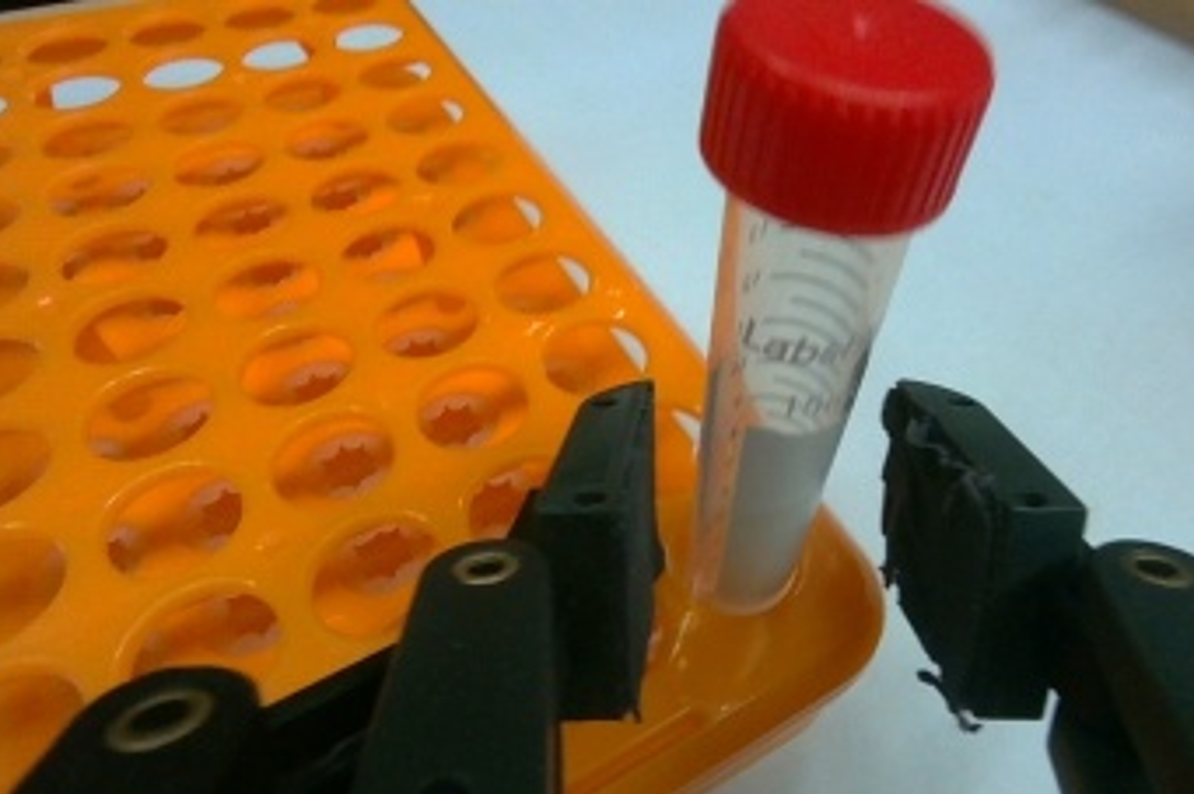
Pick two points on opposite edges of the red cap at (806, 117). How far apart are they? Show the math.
Real size ≈ 1.9 cm
Edge pixels: (705, 117), (978, 117)
Size in pixels = 978 − 705 = 273 px
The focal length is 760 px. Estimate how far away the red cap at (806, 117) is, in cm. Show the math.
Depth = focal length × real size / size in pixels = 760 × 1.9 / 273 = 5.3 cm
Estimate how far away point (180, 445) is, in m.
0.12
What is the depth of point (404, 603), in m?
0.10
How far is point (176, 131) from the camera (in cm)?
17.1
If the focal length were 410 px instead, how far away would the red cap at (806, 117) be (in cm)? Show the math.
Depth = focal length × real size / size in pixels = 410 × 1.9 / 273 = 2.9 cm
